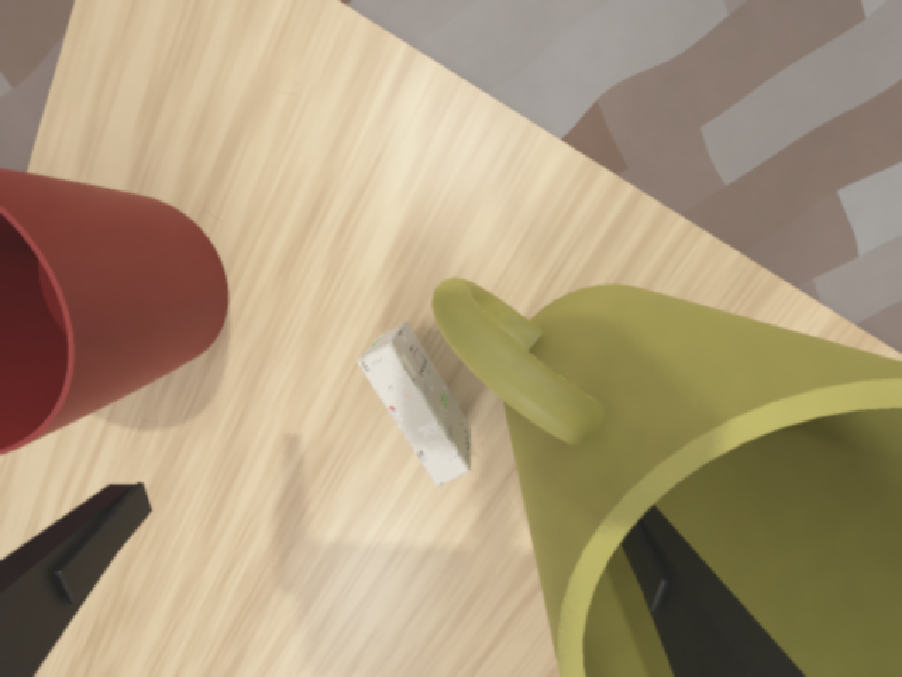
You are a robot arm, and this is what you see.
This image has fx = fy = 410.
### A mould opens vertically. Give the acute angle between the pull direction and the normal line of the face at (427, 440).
roughly 0 degrees

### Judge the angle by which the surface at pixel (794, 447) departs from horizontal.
roughly 90 degrees

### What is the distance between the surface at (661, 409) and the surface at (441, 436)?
roughly 3.4 inches

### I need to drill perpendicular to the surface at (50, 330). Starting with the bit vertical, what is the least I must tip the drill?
roughly 86 degrees

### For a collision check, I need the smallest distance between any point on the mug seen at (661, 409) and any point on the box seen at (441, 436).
roughly 0.6 inches

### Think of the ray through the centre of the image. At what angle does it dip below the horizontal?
roughly 76 degrees

